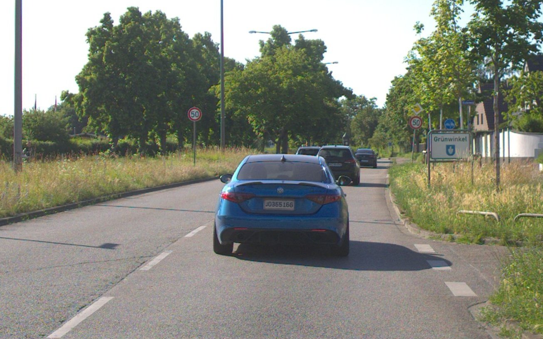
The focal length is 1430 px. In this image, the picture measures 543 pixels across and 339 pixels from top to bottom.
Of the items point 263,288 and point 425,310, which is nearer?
point 425,310

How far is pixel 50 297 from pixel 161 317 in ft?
7.18

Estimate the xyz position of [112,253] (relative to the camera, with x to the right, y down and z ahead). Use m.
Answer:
(-2.27, 1.19, 20.30)

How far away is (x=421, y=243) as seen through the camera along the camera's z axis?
910 inches

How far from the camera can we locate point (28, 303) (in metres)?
14.2

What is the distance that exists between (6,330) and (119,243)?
31.9 ft

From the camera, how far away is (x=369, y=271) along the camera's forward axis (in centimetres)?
1821

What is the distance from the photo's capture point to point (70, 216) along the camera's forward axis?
2947cm

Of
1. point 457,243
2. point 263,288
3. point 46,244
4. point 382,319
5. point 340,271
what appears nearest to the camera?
point 382,319

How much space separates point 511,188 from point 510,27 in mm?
3101

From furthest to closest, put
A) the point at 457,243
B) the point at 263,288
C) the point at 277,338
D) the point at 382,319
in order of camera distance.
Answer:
the point at 457,243 > the point at 263,288 > the point at 382,319 > the point at 277,338

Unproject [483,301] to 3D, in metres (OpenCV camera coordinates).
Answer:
(2.23, 1.38, 15.01)

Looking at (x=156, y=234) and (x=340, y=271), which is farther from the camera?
(x=156, y=234)

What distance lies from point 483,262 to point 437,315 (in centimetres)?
628

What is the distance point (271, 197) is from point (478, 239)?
18.6 ft

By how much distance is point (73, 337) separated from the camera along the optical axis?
11.8 m

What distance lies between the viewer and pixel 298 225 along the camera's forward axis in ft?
60.7

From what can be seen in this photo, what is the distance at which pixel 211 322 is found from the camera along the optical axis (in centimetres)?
1284

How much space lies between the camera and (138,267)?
1807 cm

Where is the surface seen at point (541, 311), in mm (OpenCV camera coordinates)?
(2344, 1222, 12322)

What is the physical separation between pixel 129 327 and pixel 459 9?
25.4 metres

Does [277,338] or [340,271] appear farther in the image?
[340,271]

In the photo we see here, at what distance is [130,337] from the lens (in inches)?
461
